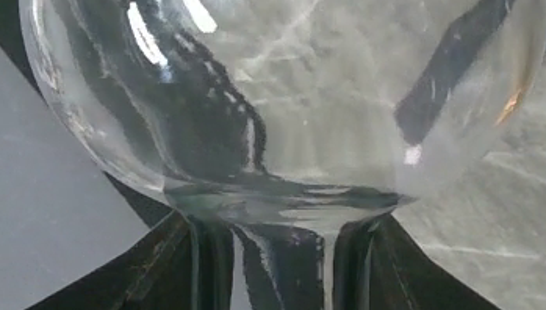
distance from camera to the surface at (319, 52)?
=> approximately 9.7 cm
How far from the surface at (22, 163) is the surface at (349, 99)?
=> approximately 37.5 cm
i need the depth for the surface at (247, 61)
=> approximately 9.7 cm
